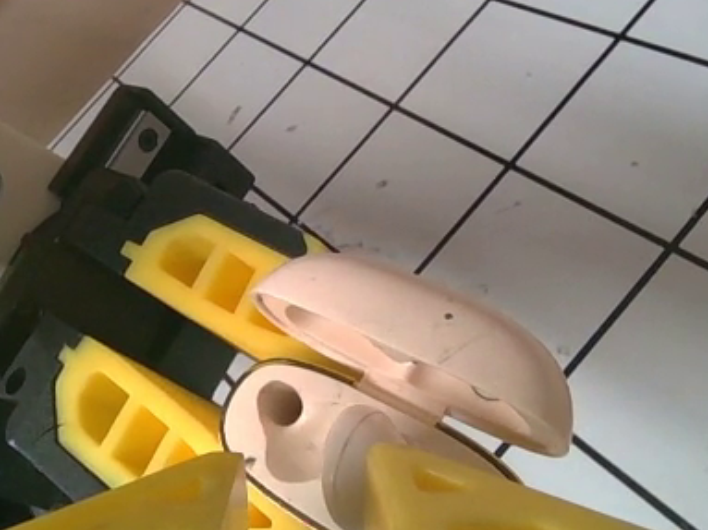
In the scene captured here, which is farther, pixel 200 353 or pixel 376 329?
pixel 200 353

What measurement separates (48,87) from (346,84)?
359 millimetres

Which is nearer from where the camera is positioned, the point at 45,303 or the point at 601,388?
the point at 45,303

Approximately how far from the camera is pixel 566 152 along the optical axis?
0.408 metres

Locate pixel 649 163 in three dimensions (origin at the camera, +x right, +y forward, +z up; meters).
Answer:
(0.150, 0.383, 0.052)

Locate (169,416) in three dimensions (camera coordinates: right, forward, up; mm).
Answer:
(-34, 135, -28)

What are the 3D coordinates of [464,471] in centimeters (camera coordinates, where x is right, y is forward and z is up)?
(1.2, 8.3, -2.3)

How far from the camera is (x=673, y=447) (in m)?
0.319

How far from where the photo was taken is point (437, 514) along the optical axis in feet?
0.240

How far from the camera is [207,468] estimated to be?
0.272ft

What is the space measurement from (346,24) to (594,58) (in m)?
0.195

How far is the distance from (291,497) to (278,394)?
0.058ft

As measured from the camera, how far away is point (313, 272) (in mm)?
114

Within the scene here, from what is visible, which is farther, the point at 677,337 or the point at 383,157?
the point at 383,157

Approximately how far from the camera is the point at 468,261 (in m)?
0.403

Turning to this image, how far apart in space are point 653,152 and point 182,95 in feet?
1.236

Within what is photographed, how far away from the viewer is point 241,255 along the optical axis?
0.142 m

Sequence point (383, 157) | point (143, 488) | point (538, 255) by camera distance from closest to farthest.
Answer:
point (143, 488)
point (538, 255)
point (383, 157)

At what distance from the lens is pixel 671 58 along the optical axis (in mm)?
405

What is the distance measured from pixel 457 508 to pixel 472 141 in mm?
383

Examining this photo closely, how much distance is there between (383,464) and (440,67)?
427 mm

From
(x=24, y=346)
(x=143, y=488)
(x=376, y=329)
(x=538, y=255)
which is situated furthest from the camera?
(x=538, y=255)

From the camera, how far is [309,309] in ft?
0.368
